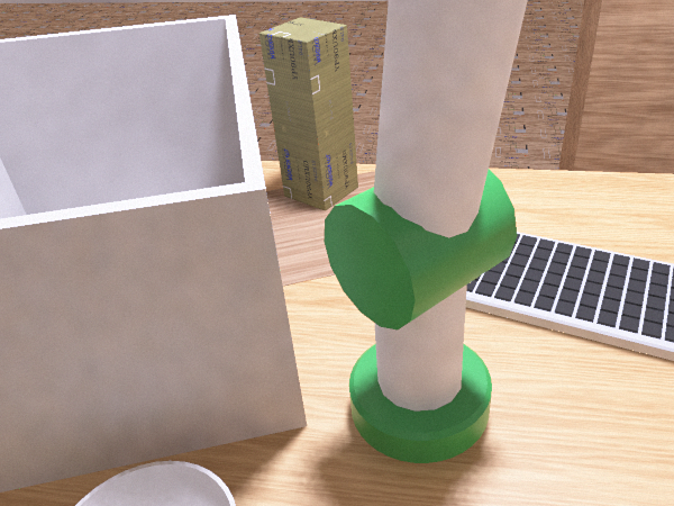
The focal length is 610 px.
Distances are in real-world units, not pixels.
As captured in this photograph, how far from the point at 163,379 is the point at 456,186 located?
248 millimetres

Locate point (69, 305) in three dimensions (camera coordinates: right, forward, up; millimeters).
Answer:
(-164, 384, -32)

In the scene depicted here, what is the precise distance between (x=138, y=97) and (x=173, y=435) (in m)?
0.408

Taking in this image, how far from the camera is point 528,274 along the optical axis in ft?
1.944

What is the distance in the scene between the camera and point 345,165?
2.474 ft

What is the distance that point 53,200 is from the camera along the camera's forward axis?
76.1cm

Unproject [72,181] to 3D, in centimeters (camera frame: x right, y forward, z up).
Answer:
(-31.6, 75.1, 8.5)

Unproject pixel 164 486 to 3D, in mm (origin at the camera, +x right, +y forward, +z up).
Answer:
(-120, 430, -163)

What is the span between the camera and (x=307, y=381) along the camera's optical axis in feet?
1.736

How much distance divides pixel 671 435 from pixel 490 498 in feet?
0.507

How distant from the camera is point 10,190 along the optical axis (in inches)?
28.83

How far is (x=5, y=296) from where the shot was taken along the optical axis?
37.3cm

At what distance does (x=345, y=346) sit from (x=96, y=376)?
0.721 feet

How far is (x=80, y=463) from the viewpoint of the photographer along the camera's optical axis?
467 mm

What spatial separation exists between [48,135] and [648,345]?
2.190 feet

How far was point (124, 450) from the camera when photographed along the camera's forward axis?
1.532 ft

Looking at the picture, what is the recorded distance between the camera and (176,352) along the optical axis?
42.2 cm
